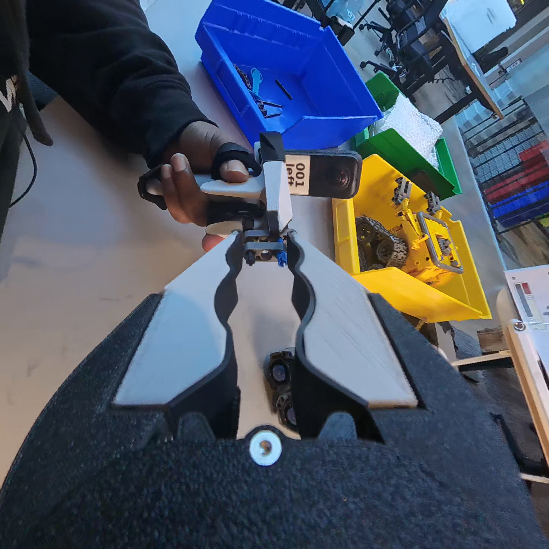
The spot at (405,9) farther than the spot at (270,11) by, in millimetres?
=> 2874 mm
What's the camera's distance to the spot at (144,283), in millimetres?
=> 273 mm
How far off is the spot at (48,337) from whoever took this picture, in millimetres?
=> 217 mm
